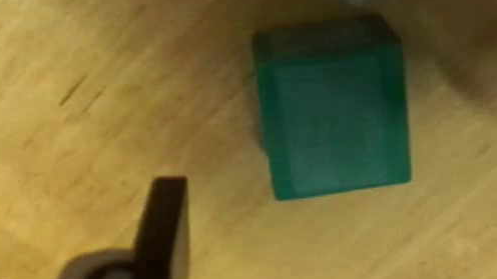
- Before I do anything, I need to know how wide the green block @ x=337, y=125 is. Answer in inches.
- About 1.5 inches, judging by the image.
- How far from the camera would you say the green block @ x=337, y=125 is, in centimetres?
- Roughly 18.7 centimetres from the viewpoint.
